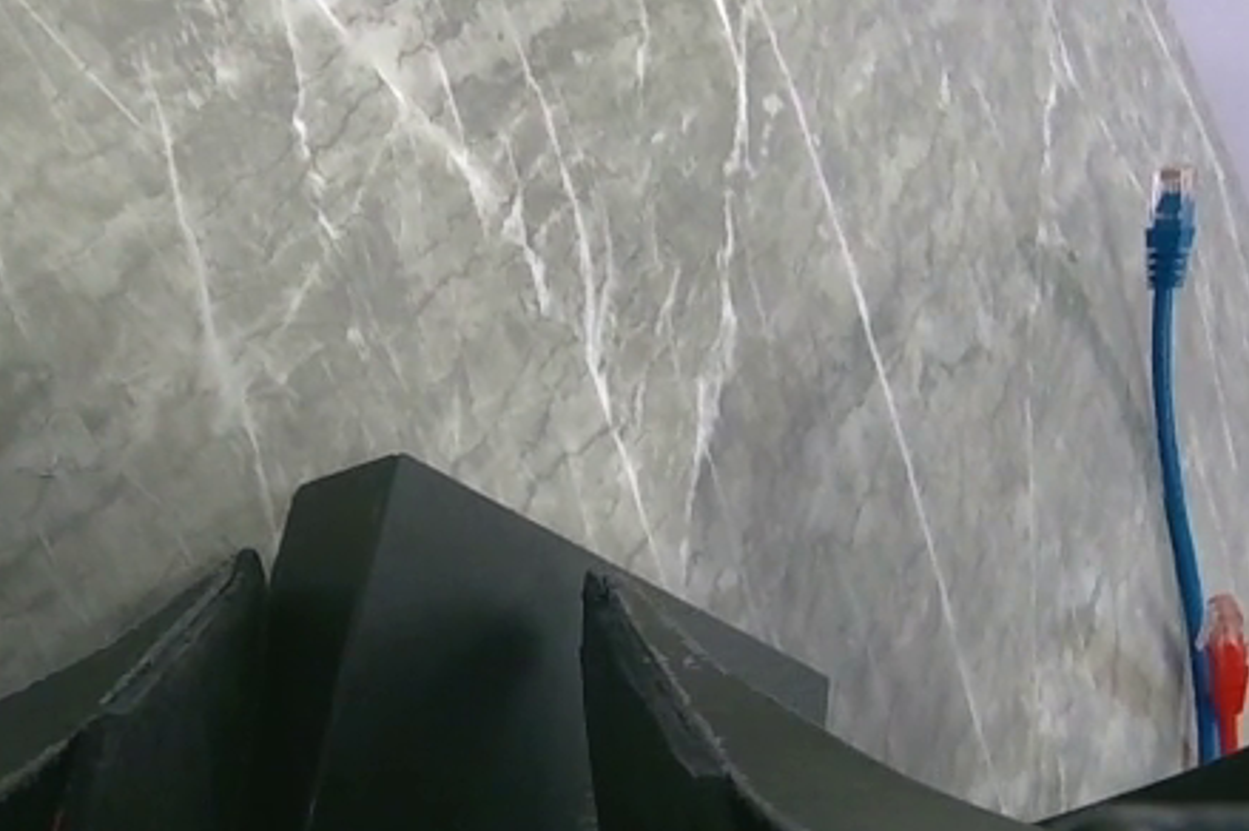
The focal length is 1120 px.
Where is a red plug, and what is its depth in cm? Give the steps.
Pixel: (1224, 624)
Opposite edges: (1216, 596), (1240, 724)
Span in pixels = √((1240 - 1216)² + (724 - 596)²) = 130 px
Actual span ≈ 4.5 cm
Depth = focal length × actual span / span in pixels = 1120 × 4.5 / 130 = 38.8 cm
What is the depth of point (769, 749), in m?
0.086
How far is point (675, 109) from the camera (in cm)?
24.6
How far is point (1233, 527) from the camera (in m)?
0.446
